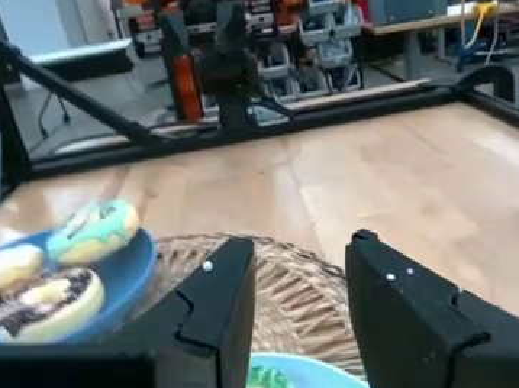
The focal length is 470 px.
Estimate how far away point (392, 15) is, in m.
2.20
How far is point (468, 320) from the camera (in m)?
0.06
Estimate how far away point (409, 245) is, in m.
0.37
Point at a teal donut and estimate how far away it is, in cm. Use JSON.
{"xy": [96, 232], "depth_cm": 38.8}
